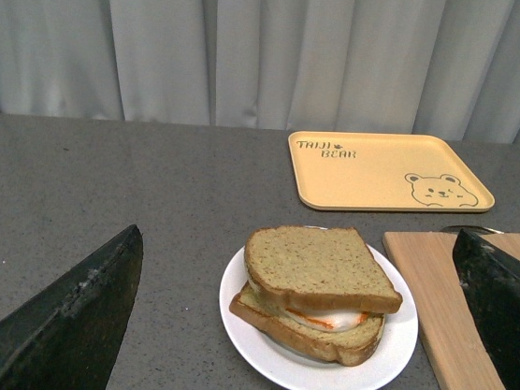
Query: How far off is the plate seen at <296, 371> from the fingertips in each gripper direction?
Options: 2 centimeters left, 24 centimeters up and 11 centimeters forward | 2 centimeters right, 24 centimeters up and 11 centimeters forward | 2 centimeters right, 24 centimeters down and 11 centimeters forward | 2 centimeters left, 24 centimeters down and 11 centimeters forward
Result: 2 centimeters right, 24 centimeters down and 11 centimeters forward
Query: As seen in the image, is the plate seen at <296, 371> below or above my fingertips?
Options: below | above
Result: below
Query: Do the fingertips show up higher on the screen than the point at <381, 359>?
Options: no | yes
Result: yes
